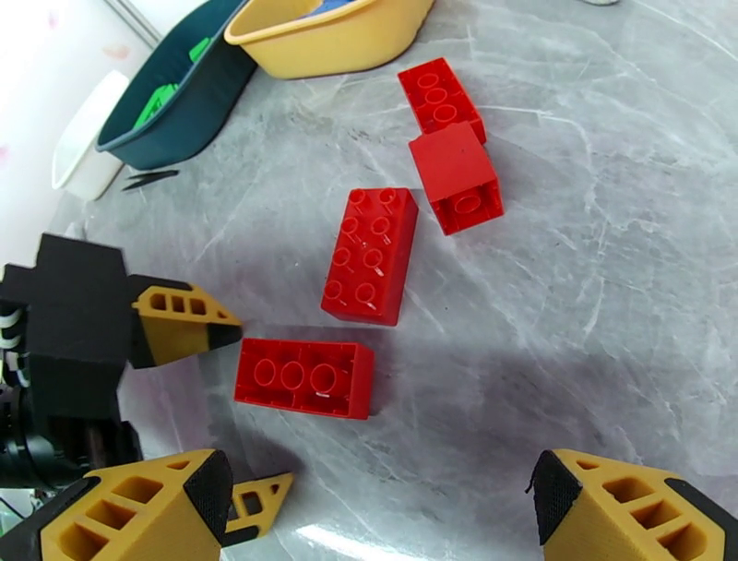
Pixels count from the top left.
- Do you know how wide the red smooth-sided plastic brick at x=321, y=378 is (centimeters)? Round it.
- It measures about 3cm.
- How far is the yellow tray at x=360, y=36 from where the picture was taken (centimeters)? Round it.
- It's 22cm away.
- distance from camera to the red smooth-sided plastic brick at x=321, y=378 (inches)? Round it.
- Roughly 6in from the viewpoint.
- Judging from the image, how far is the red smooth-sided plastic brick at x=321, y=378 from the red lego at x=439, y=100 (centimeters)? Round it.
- I'd say 16cm.
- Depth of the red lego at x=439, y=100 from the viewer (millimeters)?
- The camera is 201mm from the red lego at x=439, y=100.
